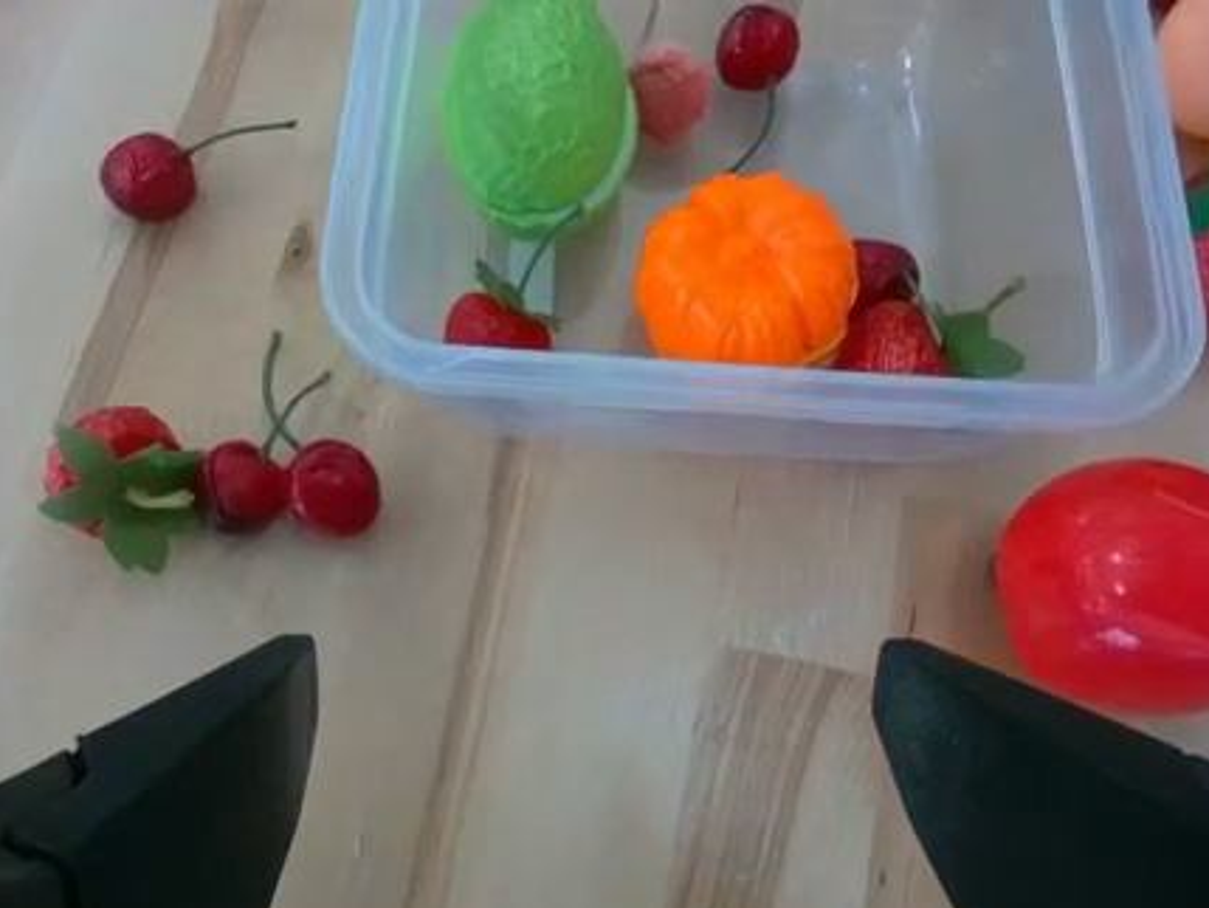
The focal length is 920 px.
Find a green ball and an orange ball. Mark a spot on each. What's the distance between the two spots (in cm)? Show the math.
Green ball: at (539, 100), depth ~ 21.1 cm
Orange ball: at (742, 269), depth ~ 20.7 cm
Gap in the image plane ~ 6.1 cm
Depth gap = 21.1 - 20.7 = 0.4 cm
Straight-line distance = sqrt(gap in the image plane**2 + depth gap**2) = sqrt(6.1**2 + 0.4**2) = 6.1 cm
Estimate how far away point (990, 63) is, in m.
0.24
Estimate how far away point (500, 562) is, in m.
0.23
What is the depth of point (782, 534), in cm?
22.9
